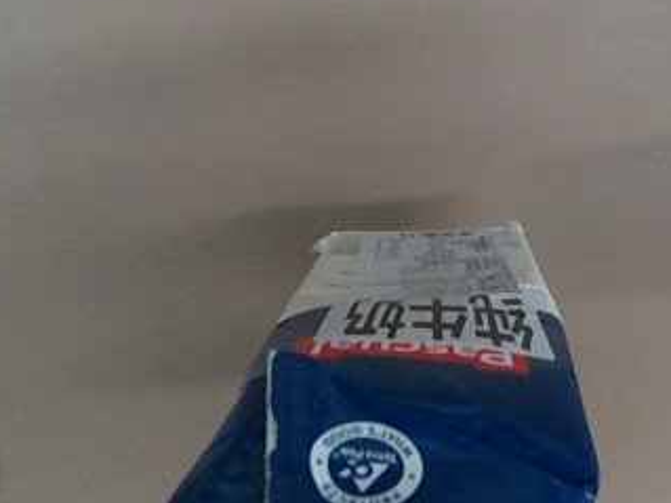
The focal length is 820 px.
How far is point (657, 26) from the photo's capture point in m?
0.359

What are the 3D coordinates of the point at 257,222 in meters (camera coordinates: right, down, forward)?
(-0.039, -0.015, 0.425)

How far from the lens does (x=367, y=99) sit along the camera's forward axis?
39.3 cm

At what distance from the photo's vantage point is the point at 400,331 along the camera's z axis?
0.183m

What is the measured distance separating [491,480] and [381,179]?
28.6 cm

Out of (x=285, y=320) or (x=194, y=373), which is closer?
(x=285, y=320)

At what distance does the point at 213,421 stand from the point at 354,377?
33.8 cm

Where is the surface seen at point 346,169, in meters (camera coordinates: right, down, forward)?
(0.006, -0.041, 0.407)

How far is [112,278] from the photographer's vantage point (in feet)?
1.470

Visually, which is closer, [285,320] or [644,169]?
[285,320]

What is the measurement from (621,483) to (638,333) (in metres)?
0.098

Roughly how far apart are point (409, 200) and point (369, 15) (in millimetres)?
92

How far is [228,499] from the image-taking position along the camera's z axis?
0.422 ft

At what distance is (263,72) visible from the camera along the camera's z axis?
1.294 feet

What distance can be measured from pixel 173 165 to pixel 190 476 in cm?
30.0

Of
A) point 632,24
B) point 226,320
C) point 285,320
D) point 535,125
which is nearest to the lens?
point 285,320

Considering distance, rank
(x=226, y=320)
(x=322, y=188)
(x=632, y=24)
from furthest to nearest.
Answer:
(x=226, y=320)
(x=322, y=188)
(x=632, y=24)

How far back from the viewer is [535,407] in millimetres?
144

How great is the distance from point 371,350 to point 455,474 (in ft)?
0.141

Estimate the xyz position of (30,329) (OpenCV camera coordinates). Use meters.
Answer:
(-0.163, 0.042, 0.467)

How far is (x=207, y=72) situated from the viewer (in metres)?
0.398

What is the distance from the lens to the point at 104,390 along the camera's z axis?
0.476m

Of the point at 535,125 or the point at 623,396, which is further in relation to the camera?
the point at 623,396
